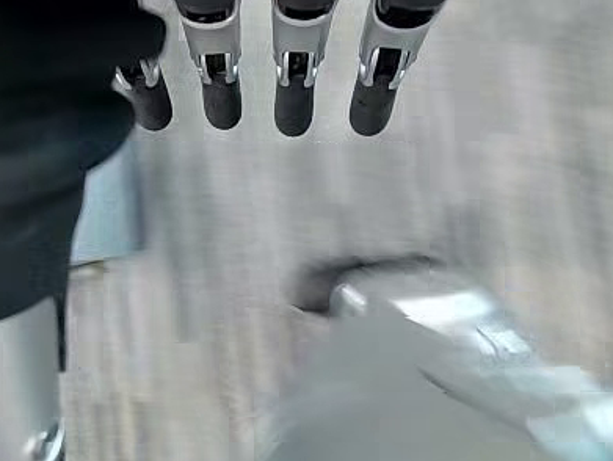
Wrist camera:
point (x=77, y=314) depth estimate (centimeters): 88.6
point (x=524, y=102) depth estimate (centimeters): 63.7
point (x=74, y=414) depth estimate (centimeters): 89.6
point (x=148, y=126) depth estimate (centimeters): 15.6
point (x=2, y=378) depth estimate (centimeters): 6.4
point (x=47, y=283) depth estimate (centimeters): 6.8
